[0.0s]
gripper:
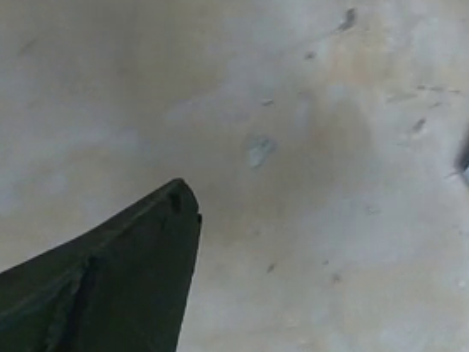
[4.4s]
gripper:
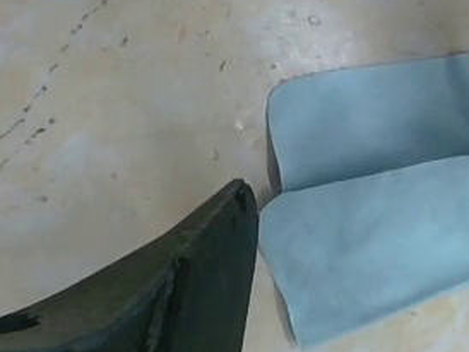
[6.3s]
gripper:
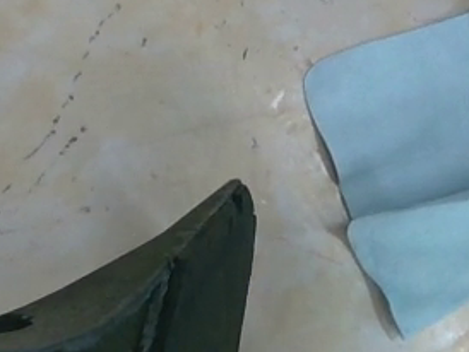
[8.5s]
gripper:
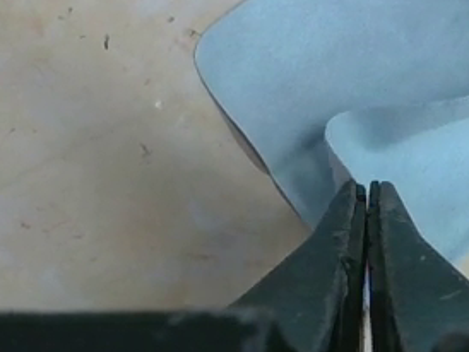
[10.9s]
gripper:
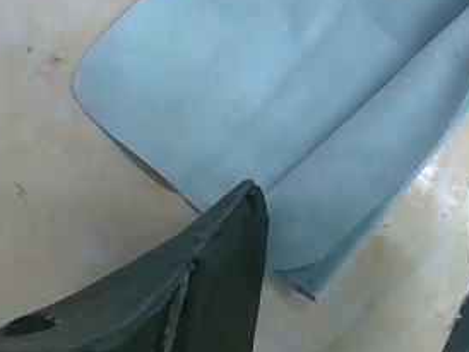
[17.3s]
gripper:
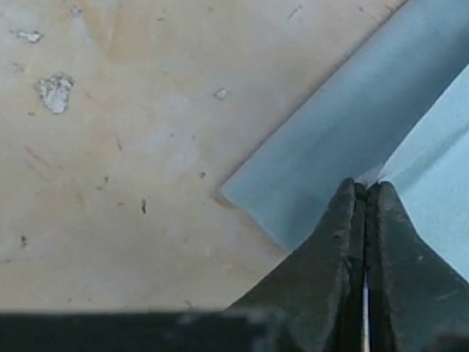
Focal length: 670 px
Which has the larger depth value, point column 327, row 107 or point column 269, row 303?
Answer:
Point column 327, row 107
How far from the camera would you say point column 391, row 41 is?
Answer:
Around 16.3 cm
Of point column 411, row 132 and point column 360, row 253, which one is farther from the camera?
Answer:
Point column 411, row 132
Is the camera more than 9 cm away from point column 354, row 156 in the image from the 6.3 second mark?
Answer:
Yes
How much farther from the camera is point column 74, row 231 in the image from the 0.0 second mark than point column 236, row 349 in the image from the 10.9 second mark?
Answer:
5.8 cm
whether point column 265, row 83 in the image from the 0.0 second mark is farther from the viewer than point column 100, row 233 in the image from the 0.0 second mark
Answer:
Yes
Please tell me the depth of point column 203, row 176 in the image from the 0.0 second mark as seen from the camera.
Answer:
Around 18.3 cm
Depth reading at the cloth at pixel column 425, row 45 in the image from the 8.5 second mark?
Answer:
Around 17.2 cm
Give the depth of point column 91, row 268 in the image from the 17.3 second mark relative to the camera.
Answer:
Around 17.2 cm
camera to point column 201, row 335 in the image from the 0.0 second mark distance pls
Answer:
Around 19.5 cm
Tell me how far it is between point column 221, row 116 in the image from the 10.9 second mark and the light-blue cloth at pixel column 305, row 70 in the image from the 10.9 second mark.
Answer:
Around 2.5 cm
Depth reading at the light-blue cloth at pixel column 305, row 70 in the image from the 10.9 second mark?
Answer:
Around 17.2 cm
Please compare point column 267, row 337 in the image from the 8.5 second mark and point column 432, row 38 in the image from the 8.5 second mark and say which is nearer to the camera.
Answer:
Point column 267, row 337 in the image from the 8.5 second mark
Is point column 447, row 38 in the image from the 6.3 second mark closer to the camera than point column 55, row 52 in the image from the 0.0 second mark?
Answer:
No
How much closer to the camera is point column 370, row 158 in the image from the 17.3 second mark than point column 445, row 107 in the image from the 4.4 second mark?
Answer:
5.6 cm
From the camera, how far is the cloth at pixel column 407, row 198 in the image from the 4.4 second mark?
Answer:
Around 21.6 cm
